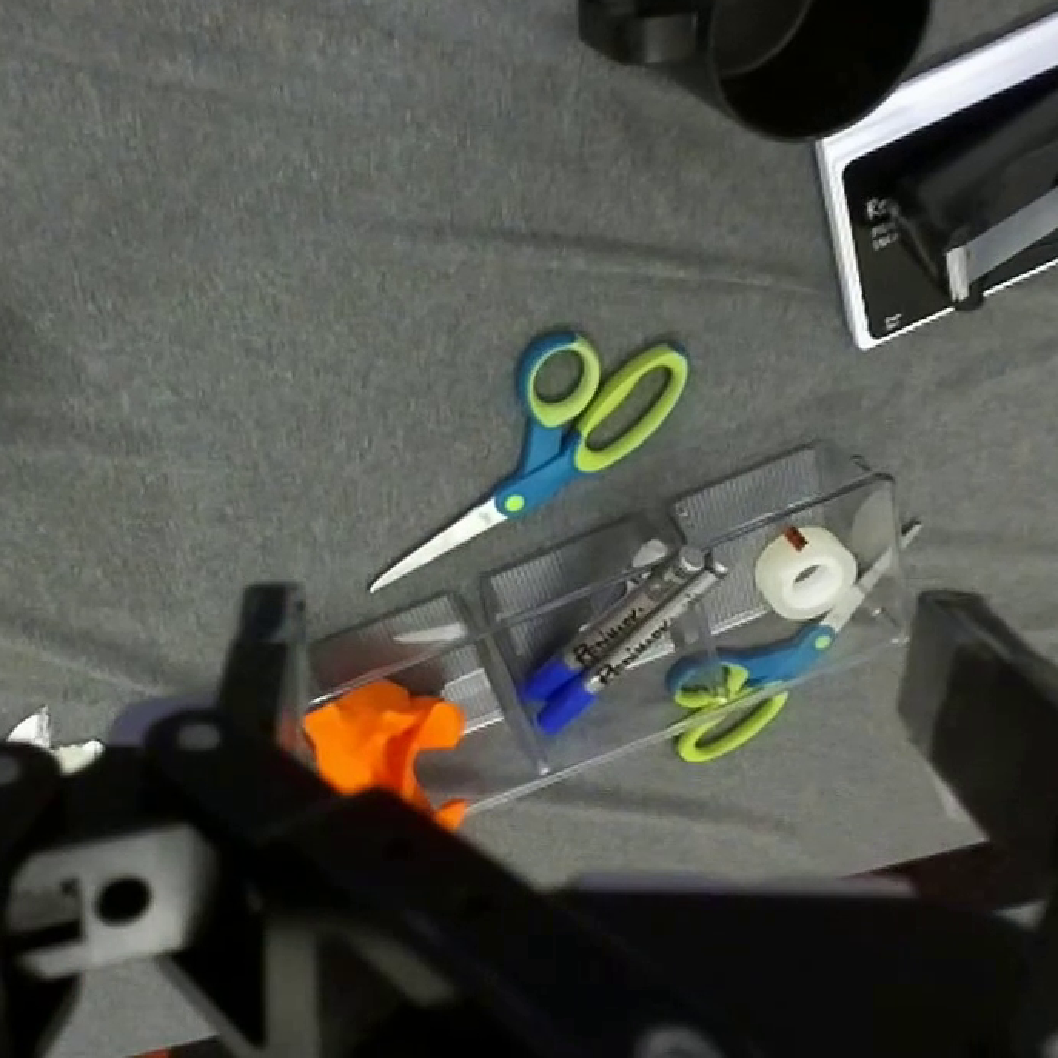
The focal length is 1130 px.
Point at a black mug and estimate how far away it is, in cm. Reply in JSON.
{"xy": [784, 28], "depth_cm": 45.0}
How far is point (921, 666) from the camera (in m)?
0.158
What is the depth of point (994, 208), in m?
0.472
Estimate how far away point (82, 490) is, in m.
0.560
